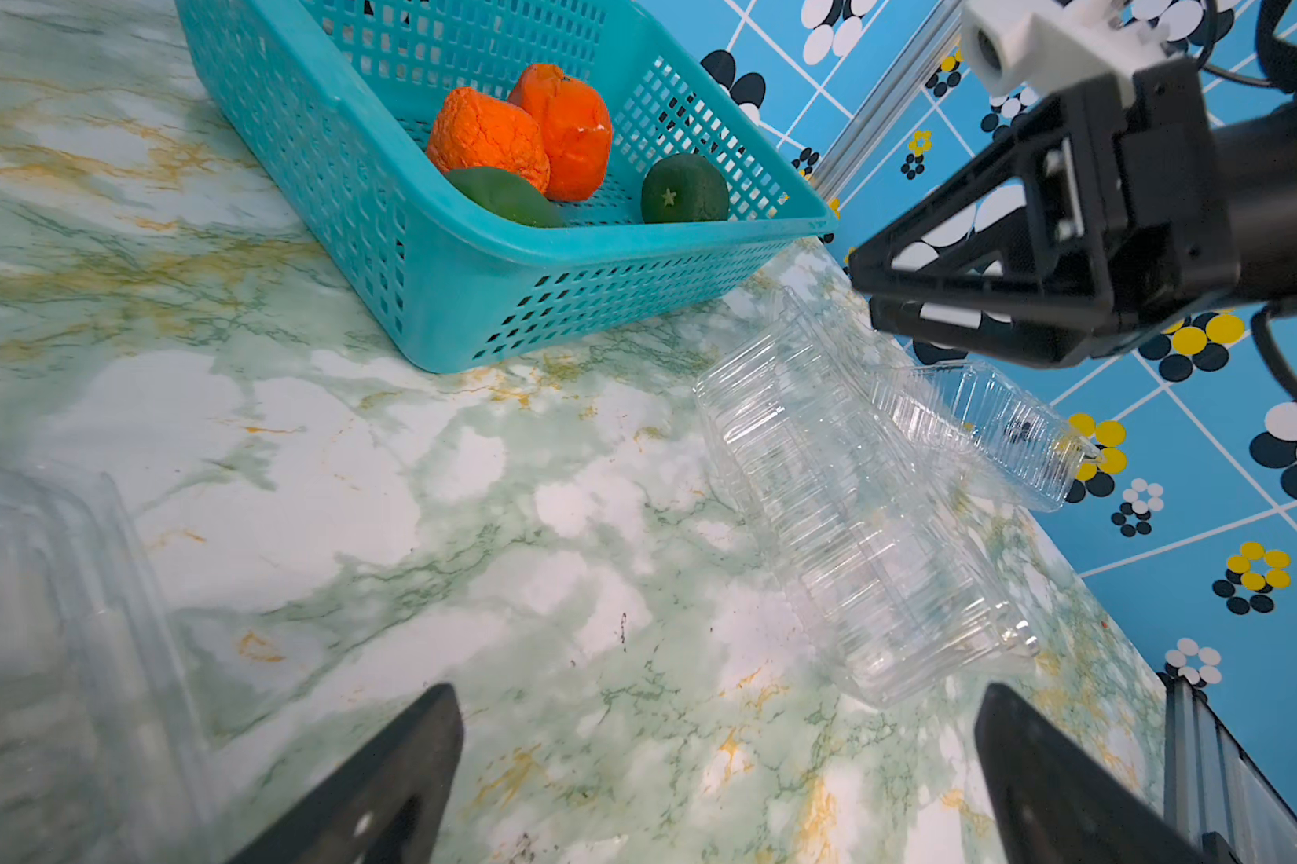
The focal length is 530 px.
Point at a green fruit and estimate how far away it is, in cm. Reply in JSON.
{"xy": [685, 192], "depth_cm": 40.7}
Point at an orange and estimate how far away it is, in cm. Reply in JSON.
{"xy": [559, 100], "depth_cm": 34.5}
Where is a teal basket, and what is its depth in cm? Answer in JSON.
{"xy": [334, 57], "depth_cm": 16.0}
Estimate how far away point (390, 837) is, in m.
0.08
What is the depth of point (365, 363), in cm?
22.7
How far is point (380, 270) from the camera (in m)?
0.21
